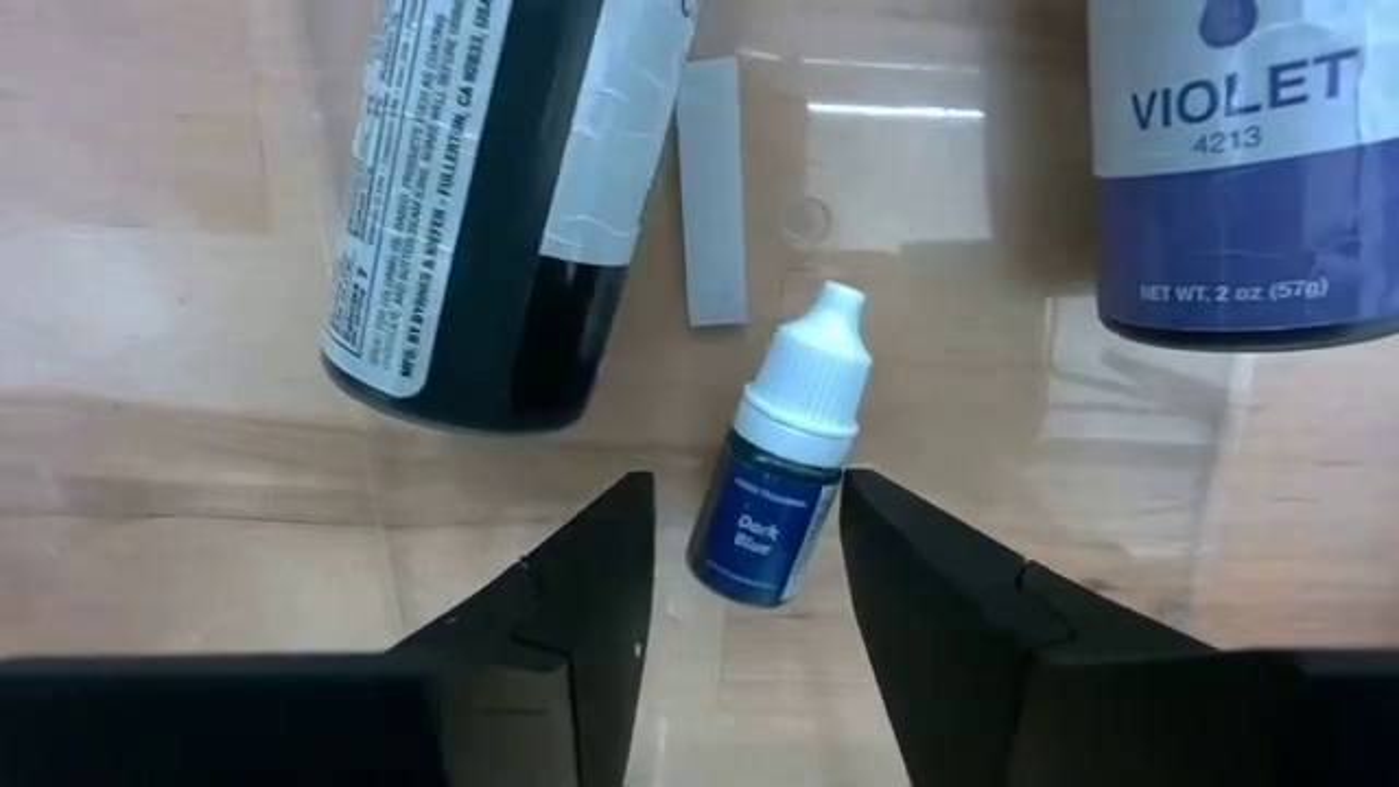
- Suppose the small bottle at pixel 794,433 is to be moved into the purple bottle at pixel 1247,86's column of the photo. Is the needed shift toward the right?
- Yes
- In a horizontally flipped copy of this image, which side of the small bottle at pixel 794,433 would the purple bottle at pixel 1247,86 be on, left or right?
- Left
